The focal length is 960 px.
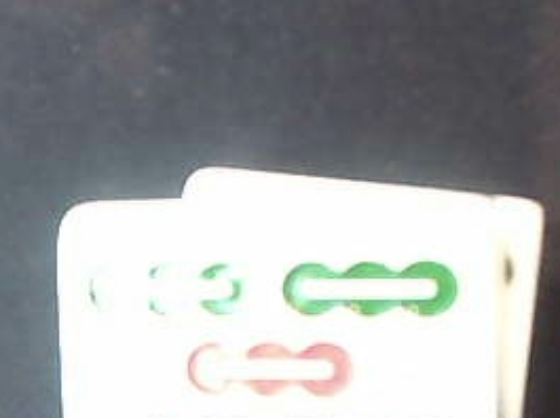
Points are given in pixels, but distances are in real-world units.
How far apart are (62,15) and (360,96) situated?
47 millimetres

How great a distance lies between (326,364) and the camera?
0.090 m

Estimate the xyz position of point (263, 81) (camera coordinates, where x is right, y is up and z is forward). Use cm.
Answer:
(-0.2, 1.8, 13.8)

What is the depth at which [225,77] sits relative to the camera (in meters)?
0.139

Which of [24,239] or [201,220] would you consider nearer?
[201,220]

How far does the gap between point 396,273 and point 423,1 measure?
0.055m

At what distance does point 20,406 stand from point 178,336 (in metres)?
0.065

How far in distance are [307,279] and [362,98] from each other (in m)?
0.049

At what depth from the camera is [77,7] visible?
0.480 feet

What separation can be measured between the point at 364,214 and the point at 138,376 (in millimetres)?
28

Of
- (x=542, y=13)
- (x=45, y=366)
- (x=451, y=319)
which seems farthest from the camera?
(x=45, y=366)

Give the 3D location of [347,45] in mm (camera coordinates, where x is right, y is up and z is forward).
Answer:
(9, 23, 134)

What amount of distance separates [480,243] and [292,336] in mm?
20

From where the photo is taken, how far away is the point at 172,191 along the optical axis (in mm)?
142

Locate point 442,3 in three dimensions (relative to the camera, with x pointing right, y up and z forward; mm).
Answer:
(22, 28, 130)

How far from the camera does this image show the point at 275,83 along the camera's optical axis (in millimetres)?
137

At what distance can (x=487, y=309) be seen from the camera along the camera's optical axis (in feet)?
0.282

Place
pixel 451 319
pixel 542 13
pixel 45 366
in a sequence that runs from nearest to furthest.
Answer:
pixel 451 319 < pixel 542 13 < pixel 45 366

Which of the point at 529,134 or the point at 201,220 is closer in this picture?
the point at 201,220

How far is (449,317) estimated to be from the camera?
8.7cm

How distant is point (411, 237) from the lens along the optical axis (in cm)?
8.8

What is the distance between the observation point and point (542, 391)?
0.413 feet
